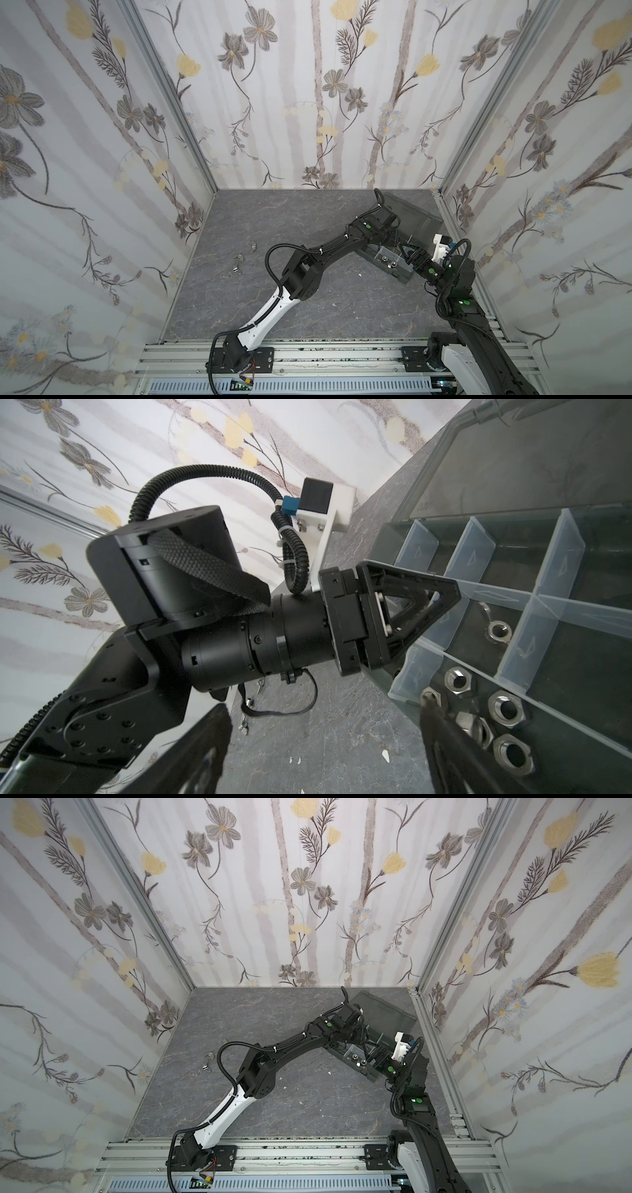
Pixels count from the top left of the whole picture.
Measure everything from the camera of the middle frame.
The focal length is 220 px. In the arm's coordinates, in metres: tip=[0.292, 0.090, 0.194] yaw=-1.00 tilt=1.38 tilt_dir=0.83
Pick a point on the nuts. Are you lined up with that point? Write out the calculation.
Nuts: at (506, 708)
Going straight down, the gripper lands at: (508, 761)
Error right in the picture ≈ 0.016 m
Error up in the picture ≈ 0.032 m
Picture right, in the arm's axes = (cos(yaw), sin(yaw)) = (cos(-1.00), sin(-1.00)) = (0.540, -0.841)
Picture up, in the arm's axes = (-sin(yaw), cos(yaw)) = (0.841, 0.540)
Move = error right × picture right + error up × picture up = 0.016 × (0.540, -0.841) + 0.032 × (0.841, 0.540) = (0.036, 0.004) m
New position = tip + move = (0.292, 0.090) + (0.036, 0.004) = (0.328, 0.094) m
Length of the move = √(0.036² + 0.004²) = 0.036 m
Lined up (within 0.02 m)? 0.036 ≥ 0.02, so no
